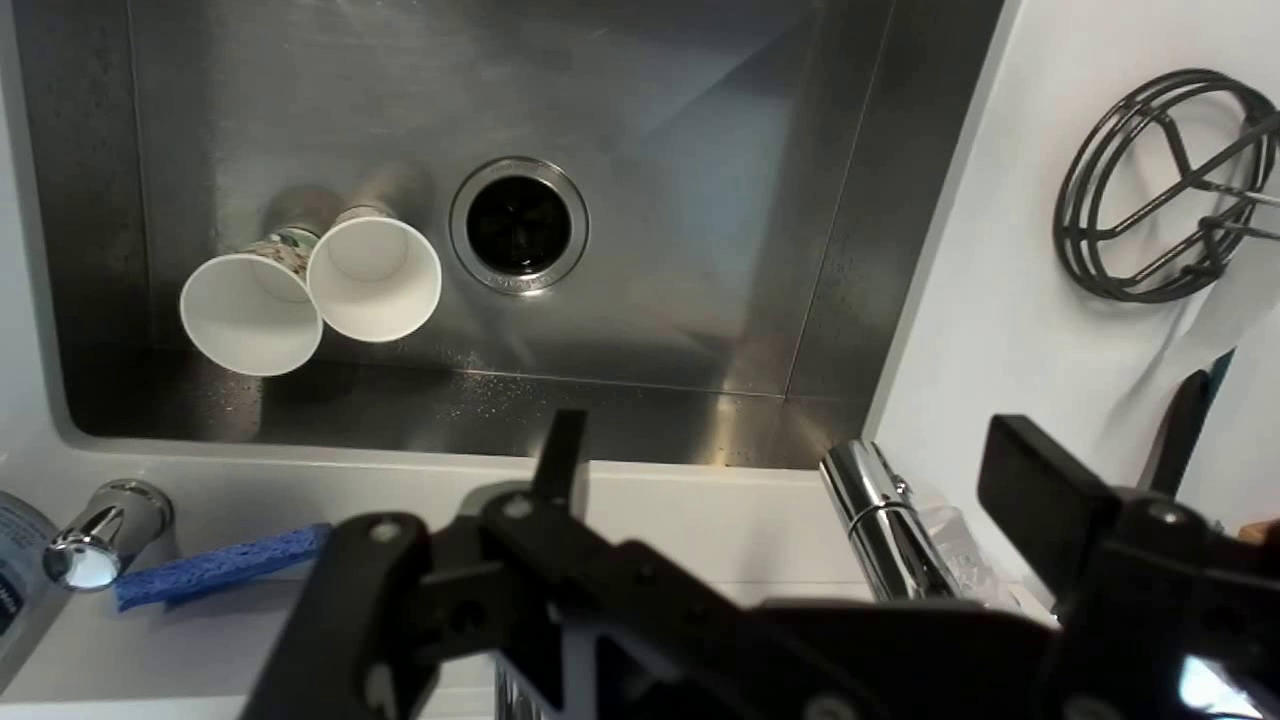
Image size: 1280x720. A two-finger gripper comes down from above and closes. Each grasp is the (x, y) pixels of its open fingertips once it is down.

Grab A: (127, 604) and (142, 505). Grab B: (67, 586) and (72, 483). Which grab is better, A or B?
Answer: A

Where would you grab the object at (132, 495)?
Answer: [[185, 517], [197, 592]]

